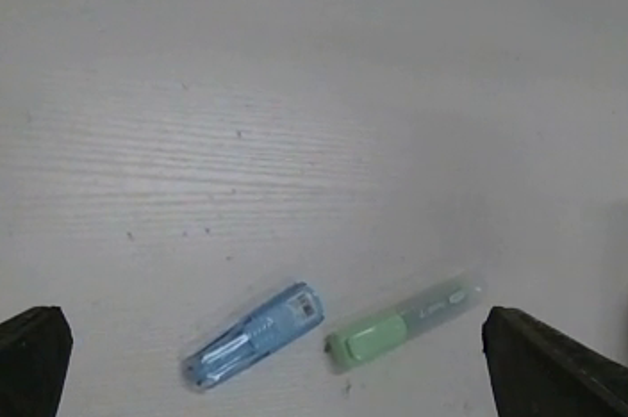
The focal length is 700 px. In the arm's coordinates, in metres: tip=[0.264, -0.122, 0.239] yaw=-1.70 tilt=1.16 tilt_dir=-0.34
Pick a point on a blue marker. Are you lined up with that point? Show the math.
Blue marker: pixel (291, 314)
Going straight down, the gripper lands at: (95, 369)
Gap right in the picture ≈ 0.103 m
Gap up in the picture ≈ 0.032 m
Picture right, in the arm's axes = (cos(yaw), sin(yaw)) = (cos(-1.70), sin(-1.70)) = (-0.129, -0.992)
Picture up, in the arm's axes = (-sin(yaw), cos(yaw)) = (0.992, -0.129)
Move = gap right × picture right + gap up × picture up = 0.103 × (-0.129, -0.992) + 0.032 × (0.992, -0.129) = (0.018, -0.106) m
New position = tip + move = (0.264, -0.122) + (0.018, -0.106) = (0.282, -0.228) m
Length of the move = √(0.018² + (-0.106)²) = 0.108 m
Lined up (within 0.02 m)? 0.108 ≥ 0.02, so no
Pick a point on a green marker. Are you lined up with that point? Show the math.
Green marker: pixel (375, 334)
Going straight down, the gripper lands at: (95, 369)
Gap right in the picture ≈ 0.156 m
Gap up in the picture ≈ 0.022 m
Picture right, in the arm's axes = (cos(yaw), sin(yaw)) = (cos(-1.70), sin(-1.70)) = (-0.129, -0.992)
Picture up, in the arm's axes = (-sin(yaw), cos(yaw)) = (0.992, -0.129)
Move = gap right × picture right + gap up × picture up = 0.156 × (-0.129, -0.992) + 0.022 × (0.992, -0.129) = (0.002, -0.158) m
New position = tip + move = (0.264, -0.122) + (0.002, -0.158) = (0.266, -0.280) m
Length of the move = √(0.002² + (-0.158)²) = 0.158 m
Lined up (within 0.02 m)? 0.158 ≥ 0.02, so no
